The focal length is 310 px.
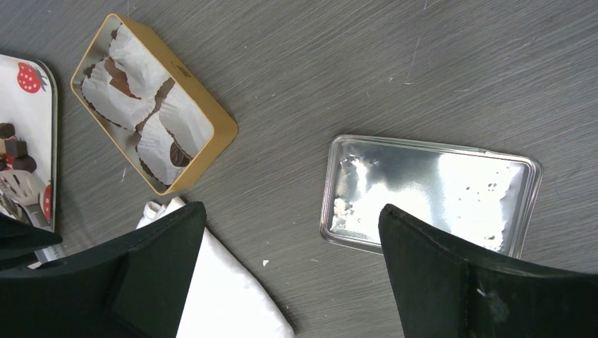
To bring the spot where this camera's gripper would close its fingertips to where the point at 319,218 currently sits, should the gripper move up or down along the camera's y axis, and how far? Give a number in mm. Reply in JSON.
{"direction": "down", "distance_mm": 35}

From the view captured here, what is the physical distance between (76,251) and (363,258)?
1.517 feet

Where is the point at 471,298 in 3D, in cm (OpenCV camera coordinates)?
(4.2, 3.0, 7.1)

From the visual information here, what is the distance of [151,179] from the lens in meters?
0.37

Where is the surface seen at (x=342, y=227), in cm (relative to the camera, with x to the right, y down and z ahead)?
(5.3, 6.2, 34.3)

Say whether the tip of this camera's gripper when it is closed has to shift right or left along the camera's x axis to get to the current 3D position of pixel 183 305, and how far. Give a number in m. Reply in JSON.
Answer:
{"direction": "left", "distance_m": 0.043}

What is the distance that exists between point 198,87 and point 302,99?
0.402ft

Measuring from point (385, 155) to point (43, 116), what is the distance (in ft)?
1.65

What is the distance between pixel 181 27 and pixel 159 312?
360mm

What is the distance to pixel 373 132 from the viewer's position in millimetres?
318

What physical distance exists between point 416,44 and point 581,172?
18.6 centimetres

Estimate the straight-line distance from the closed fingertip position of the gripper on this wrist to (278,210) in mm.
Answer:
220

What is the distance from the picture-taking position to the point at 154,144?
1.278ft

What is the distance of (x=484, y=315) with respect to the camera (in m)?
0.07

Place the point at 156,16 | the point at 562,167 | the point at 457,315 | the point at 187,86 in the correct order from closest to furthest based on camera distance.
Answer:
the point at 457,315
the point at 562,167
the point at 187,86
the point at 156,16

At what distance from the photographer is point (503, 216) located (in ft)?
0.95

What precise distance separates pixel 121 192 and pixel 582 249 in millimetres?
545

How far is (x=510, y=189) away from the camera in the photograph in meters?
0.28

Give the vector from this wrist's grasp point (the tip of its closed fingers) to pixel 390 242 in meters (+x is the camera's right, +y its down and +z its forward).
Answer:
(0.044, 0.012, -0.018)

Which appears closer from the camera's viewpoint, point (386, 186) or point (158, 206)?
point (386, 186)

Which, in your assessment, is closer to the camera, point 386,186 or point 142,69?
point 386,186

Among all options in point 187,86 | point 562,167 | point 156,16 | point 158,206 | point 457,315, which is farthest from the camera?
point 158,206

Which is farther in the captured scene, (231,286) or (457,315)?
(231,286)

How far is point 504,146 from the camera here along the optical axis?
0.926 feet

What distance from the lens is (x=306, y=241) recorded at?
36.2 cm

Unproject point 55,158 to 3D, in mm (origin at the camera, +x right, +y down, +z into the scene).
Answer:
(-370, -22, 466)

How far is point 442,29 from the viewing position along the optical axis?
28.2cm
